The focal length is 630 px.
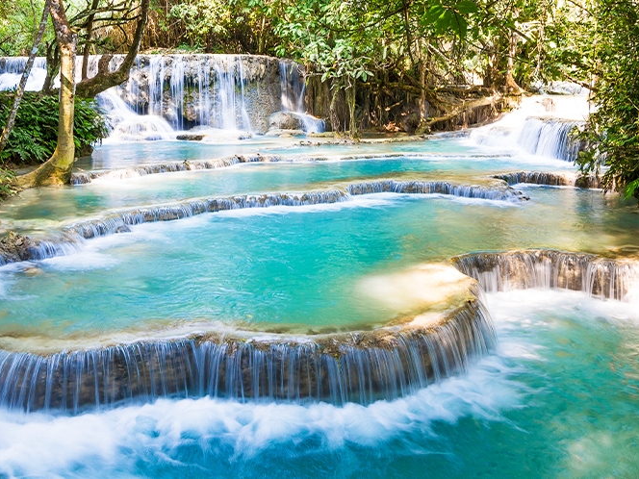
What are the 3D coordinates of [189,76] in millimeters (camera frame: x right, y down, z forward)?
(-4225, -5281, 20219)

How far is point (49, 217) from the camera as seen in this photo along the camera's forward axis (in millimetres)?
7923

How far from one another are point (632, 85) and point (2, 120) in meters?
9.81

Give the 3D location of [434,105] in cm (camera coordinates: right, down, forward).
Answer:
(359, -420, 1976)

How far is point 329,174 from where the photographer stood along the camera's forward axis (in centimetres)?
1189

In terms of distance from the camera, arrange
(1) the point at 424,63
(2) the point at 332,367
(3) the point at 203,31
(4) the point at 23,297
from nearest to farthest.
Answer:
(2) the point at 332,367
(4) the point at 23,297
(1) the point at 424,63
(3) the point at 203,31

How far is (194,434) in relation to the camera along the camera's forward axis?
4197 mm

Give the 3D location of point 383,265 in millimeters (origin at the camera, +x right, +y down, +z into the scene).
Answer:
(652, 270, 6431)

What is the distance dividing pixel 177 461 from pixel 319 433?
37.3 inches

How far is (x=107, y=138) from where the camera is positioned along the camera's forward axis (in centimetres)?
1761

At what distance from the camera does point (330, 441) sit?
13.6 feet

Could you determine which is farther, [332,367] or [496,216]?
[496,216]

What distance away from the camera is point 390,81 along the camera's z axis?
19.8 meters

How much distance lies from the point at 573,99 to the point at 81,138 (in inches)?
529

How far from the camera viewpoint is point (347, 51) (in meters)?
15.5

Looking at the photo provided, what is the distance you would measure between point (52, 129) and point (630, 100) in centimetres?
973

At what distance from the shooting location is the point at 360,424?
171 inches

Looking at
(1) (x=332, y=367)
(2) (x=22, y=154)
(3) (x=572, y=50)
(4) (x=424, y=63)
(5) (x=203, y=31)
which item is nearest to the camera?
(1) (x=332, y=367)

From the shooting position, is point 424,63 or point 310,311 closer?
point 310,311

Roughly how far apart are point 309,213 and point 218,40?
57.9ft

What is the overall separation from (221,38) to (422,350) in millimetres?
22316

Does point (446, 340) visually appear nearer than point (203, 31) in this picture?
Yes

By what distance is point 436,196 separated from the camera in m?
10.1
